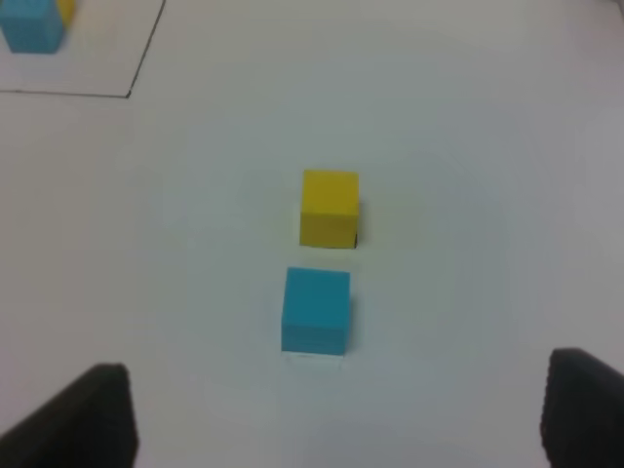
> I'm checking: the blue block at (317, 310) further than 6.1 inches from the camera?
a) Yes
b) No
a
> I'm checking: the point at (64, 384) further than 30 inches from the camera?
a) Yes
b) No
b
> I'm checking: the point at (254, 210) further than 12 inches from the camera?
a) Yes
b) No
a
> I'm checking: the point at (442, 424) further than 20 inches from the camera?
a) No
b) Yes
a
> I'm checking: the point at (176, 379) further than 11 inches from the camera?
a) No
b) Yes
b
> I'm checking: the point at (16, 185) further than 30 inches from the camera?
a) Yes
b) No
b
